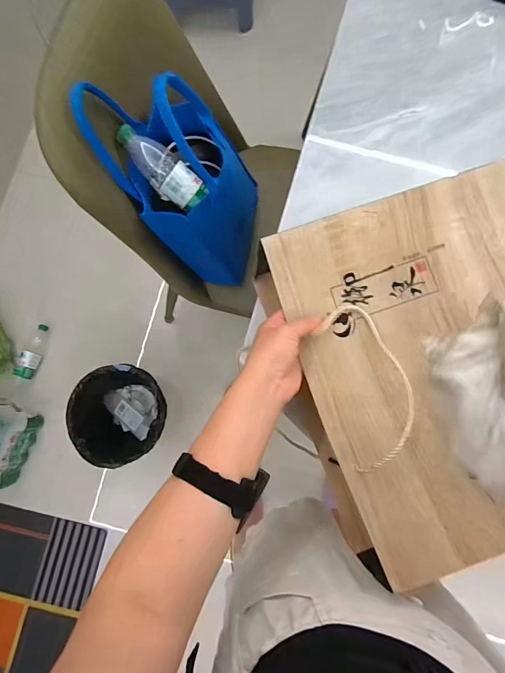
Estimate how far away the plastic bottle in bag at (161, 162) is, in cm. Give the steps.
Endpoints: (119, 127), (197, 204)
Actual size ≈ 19.3 cm
Size in pixels = sqrt((197 - 119)^2 + (204 - 127)^2) = 110 px
Focal length ≈ 370 px
Depth = focal length * actual size / size in pixels = 370 * 19.3 / 110 = 64.9 cm
